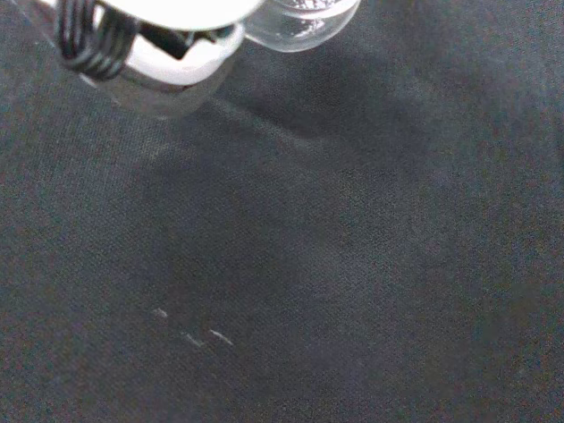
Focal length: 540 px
[request] So is the surface at x=147, y=288 further from the camera than 0.18m, would you say? Answer yes or no.
[reply] No.
[request] Guess how far the surface at x=280, y=242 is from the lens. I need it in m.
[reply] 0.140m.
[request] What depth would a depth sensor at the camera report for the surface at x=533, y=274, in m?
[reply] 0.150m.
[request] I'd like to know the distance between the surface at x=147, y=288 and the surface at x=189, y=342. I need it in m.
[reply] 0.016m.
[request] i need the depth for the surface at x=421, y=66
I need it in m.
[reply] 0.173m.
